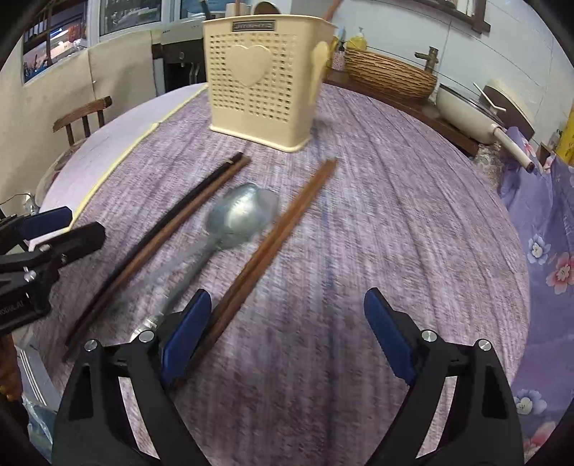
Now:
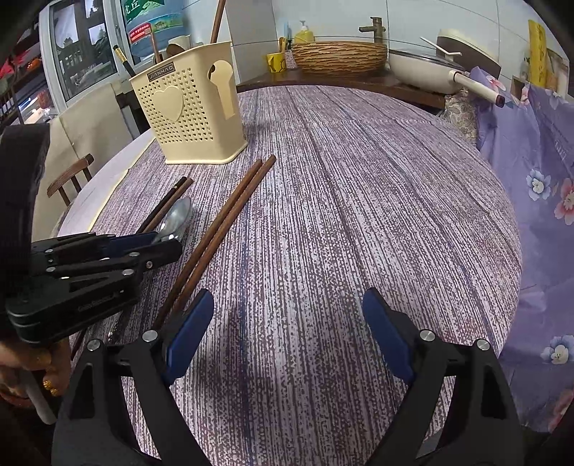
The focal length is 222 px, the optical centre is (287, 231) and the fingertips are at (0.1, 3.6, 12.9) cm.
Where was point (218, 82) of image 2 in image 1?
[317, 62]
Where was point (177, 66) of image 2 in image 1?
[278, 26]
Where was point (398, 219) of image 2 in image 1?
[458, 264]
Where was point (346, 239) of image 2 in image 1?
[422, 276]
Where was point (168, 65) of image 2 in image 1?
[266, 21]
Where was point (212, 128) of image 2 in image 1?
[292, 110]
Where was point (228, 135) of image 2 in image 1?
[303, 123]
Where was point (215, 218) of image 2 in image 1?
[285, 215]
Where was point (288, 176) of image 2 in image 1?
[363, 190]
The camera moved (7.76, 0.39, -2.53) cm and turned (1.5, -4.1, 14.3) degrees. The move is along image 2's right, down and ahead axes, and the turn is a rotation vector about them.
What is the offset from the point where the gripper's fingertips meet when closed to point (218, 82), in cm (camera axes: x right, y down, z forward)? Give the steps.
Same point in image 1: (317, 62)
Lens distortion: too large to triangulate
Estimated depth ≈ 20.1 cm
Right of the camera ≈ -7.9 cm
Down from the camera ≈ -17.0 cm
From the fingertips = (right, down, depth) − fingertips = (-7.9, -17.0, 20.1) − (0.1, 3.6, 12.9) = (-8.0, -20.6, 7.2) cm
If I closed now, would that point be between the fingertips? no
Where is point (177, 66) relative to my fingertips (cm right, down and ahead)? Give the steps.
Same point in image 1: (278, 26)
Lens distortion: too large to triangulate
Estimated depth ≈ 16.7 cm
Right of the camera ≈ -12.0 cm
Down from the camera ≈ -17.9 cm
From the fingertips = (right, down, depth) − fingertips = (-12.0, -17.9, 16.7) − (0.1, 3.6, 12.9) = (-12.1, -21.5, 3.8) cm
If I closed now, would that point be between the fingertips? no
